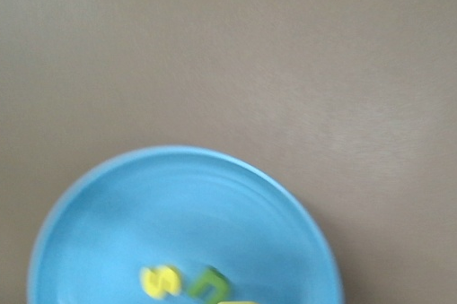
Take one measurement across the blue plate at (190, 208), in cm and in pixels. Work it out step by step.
True size ≈ 18.5 cm
Edges: (31, 269), (329, 251)
Size in the image = √((329 - 31)² + (269 - 251)²) = 299 px
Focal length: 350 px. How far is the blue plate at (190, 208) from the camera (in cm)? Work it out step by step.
Distance = focal length × true size / size in the image = 350 × 18.5 / 299 = 21.7 cm
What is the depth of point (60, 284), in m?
0.227
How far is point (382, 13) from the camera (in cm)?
21.2
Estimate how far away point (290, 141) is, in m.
0.223
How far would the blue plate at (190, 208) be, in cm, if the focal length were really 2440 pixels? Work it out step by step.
Distance = focal length × true size / size in the image = 2440 × 18.5 / 299 = 151.0 cm
